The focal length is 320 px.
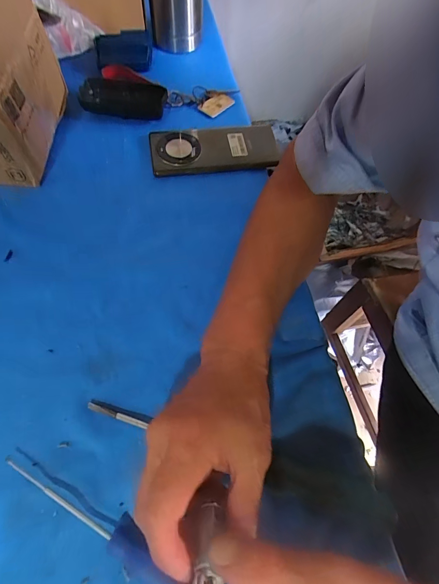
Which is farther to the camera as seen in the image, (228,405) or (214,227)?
(214,227)

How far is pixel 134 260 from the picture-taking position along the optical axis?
1.146 feet

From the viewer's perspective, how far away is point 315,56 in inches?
40.32

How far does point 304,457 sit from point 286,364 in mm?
79

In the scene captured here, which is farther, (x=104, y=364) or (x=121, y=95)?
(x=121, y=95)

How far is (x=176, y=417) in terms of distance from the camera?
0.20 m

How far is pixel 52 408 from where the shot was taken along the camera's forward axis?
11.12 inches

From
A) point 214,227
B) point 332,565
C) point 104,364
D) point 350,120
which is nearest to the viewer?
point 332,565

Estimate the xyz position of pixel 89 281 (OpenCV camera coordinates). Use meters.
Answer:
(-0.136, -0.011, 0.339)

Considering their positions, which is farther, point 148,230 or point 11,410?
point 148,230

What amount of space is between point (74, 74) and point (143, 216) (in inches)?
10.08

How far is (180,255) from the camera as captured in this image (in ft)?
1.14

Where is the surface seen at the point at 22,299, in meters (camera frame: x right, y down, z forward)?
(-0.196, 0.007, 0.321)

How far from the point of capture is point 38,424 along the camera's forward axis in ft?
0.91

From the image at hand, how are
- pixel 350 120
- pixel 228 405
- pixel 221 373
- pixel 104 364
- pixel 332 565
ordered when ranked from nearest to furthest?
pixel 332 565 → pixel 228 405 → pixel 221 373 → pixel 350 120 → pixel 104 364

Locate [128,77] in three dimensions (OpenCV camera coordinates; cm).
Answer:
(-12.5, -29.5, 44.4)

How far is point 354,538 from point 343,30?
1157 mm

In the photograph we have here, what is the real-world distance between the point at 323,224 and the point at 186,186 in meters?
0.17

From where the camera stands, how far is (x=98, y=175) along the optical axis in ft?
1.30

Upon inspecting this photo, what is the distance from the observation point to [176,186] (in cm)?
38.9

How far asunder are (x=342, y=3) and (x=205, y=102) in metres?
0.66

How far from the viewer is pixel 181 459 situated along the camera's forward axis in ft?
0.61

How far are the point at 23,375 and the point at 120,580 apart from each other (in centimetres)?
17.9
